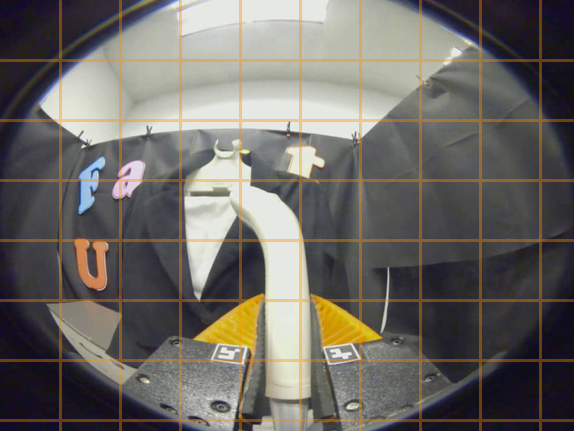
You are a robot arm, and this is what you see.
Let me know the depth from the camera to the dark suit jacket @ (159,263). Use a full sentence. The depth of the dark suit jacket @ (159,263) is 9.3 in.
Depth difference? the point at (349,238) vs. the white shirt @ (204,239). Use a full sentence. Seen from the camera, the point at (349,238) lies further off than the white shirt @ (204,239) by about 21.4 in.
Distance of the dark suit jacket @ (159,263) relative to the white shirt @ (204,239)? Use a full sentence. The white shirt @ (204,239) and the dark suit jacket @ (159,263) are 3.4 in apart.
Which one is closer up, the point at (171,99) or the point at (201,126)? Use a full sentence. When the point at (171,99) and the point at (201,126) are compared by distance to the camera, the closer is the point at (201,126).
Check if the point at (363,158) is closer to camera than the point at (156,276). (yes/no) no
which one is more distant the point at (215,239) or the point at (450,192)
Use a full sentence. Measured from the camera, the farther of the point at (215,239) and the point at (450,192) is the point at (450,192).
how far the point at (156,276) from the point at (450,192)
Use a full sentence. The distance of the point at (156,276) from the point at (450,192) is about 27.2 in.
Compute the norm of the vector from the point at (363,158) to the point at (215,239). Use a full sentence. The real-world distance between the point at (363,158) and the point at (215,239) is approximately 32.9 in.
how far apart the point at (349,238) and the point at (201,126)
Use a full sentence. Measured point to point, the point at (349,238) and the point at (201,126) are 40.8 in apart.
